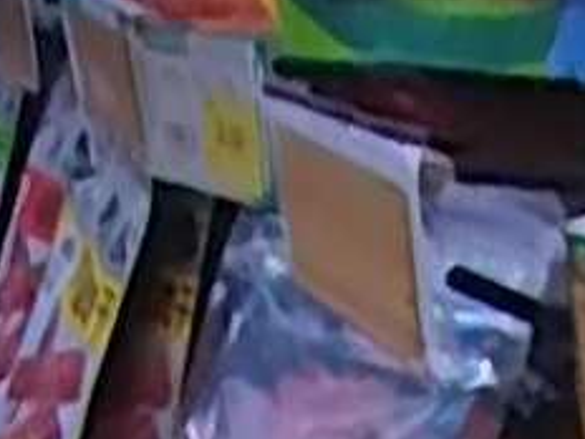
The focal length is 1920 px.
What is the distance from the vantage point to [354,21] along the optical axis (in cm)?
53.9

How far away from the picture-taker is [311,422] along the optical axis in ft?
1.682

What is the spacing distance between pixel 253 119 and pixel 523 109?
0.361 ft

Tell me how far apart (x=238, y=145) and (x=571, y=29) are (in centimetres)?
9.3

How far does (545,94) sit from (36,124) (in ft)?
1.445

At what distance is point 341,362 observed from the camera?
1.700ft

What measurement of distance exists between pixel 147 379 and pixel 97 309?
0.033 metres

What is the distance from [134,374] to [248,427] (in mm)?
204

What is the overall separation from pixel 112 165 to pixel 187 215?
93mm

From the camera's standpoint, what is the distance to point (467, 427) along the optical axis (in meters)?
0.496

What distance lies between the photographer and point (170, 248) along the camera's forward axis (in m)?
0.709

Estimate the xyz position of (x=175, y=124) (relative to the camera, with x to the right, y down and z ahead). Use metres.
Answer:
(-0.031, -0.025, 0.515)

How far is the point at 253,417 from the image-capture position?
524mm

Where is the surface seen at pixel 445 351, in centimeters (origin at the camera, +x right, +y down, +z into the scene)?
(3.9, 3.4, 49.8)

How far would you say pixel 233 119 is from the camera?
450 mm

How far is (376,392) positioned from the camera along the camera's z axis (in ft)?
1.663

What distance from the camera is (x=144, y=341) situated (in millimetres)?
723

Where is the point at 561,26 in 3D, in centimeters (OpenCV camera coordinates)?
(6.7, -4.8, 48.6)
